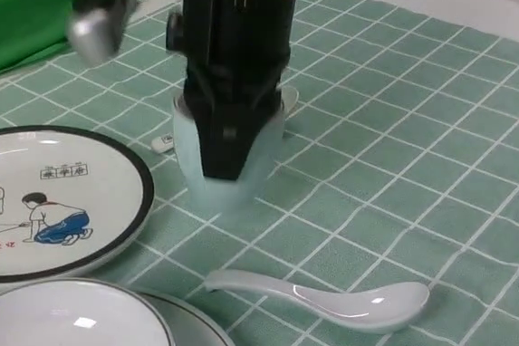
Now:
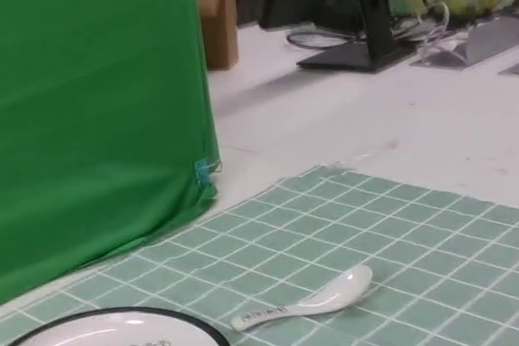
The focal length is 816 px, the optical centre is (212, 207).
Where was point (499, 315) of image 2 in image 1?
[421, 140]
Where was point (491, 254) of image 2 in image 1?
[419, 73]
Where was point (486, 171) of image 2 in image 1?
out of view
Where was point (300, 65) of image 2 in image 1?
out of view
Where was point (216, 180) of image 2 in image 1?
out of view
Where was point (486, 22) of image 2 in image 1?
out of view
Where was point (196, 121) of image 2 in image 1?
out of view
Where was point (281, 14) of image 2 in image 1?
out of view
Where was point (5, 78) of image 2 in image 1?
out of view
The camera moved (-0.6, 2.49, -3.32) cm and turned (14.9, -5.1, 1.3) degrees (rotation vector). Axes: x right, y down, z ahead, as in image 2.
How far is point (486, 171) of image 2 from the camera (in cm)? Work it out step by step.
In image 1: out of view, so can't triangulate
Depth by eye ≈ 103.2 cm
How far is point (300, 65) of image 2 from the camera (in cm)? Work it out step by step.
In image 1: out of view, so can't triangulate
Depth by eye ≈ 161.3 cm
